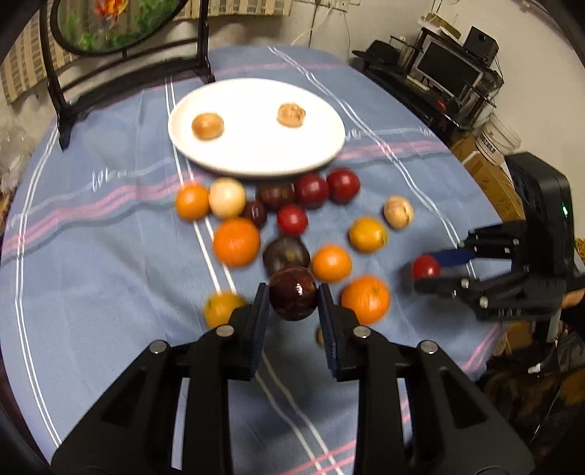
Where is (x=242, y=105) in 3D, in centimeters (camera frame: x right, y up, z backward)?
(-8.4, 21.2, -32.9)

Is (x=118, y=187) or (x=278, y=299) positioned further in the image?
(x=118, y=187)

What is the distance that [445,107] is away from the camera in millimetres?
781

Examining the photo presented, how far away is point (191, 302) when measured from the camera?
0.180 metres

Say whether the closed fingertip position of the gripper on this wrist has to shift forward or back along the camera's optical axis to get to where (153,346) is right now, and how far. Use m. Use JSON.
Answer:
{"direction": "back", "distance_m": 0.069}

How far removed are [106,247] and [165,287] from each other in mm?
89

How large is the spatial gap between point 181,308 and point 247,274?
71mm

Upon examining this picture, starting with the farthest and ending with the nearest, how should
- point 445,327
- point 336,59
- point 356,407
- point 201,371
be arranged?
1. point 336,59
2. point 445,327
3. point 356,407
4. point 201,371

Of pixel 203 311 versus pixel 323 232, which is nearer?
pixel 203 311

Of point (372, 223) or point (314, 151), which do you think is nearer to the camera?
point (372, 223)

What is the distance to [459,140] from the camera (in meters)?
0.931

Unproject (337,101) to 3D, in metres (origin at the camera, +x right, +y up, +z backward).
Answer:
(0.090, 0.261, -0.388)

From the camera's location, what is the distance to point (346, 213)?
263 millimetres

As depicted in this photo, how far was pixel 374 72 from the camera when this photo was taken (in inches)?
38.85

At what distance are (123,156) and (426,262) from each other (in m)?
0.398

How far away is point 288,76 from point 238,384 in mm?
542

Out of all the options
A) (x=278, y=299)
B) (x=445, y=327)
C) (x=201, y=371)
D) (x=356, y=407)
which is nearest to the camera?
(x=201, y=371)

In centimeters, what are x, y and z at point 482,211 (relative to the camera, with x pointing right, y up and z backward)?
(37.7, 4.1, -32.7)

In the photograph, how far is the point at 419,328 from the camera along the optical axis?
0.656 feet

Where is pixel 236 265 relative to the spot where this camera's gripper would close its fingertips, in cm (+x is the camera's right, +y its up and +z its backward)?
(-4.9, 0.5, -6.2)

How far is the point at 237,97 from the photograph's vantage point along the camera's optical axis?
33.4cm

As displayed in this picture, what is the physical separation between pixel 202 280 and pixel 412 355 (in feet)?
0.595

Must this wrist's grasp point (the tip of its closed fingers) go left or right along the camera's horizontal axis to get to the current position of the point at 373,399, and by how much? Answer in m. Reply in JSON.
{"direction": "right", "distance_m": 0.023}

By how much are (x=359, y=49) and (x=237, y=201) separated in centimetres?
148.4

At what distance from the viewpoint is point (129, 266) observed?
18.0 cm

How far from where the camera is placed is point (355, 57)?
3.587 ft

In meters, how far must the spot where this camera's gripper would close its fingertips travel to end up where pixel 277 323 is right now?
0.075
